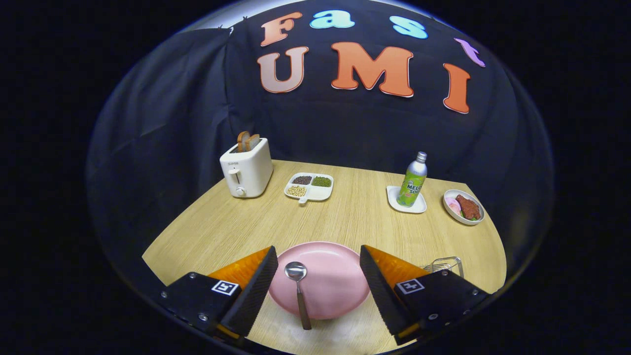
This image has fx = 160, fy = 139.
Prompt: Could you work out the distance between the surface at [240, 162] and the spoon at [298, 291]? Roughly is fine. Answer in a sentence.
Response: The estimated distance from the spoon at [298, 291] to the surface at [240, 162] is 0.39 m.

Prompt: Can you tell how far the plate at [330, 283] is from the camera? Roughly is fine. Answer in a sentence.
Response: The camera sees the plate at [330, 283] at a depth of 0.25 m.

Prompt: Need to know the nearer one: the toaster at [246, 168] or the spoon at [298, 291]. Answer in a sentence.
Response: Checking the toaster at [246, 168] against the spoon at [298, 291], the one with less depth is the spoon.

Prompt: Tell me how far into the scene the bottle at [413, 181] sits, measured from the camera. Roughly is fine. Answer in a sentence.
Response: In this image, the depth of the bottle at [413, 181] is roughly 0.39 m.

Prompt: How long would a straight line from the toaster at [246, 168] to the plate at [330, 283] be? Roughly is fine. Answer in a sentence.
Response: The distance from the toaster at [246, 168] to the plate at [330, 283] is 0.39 m.

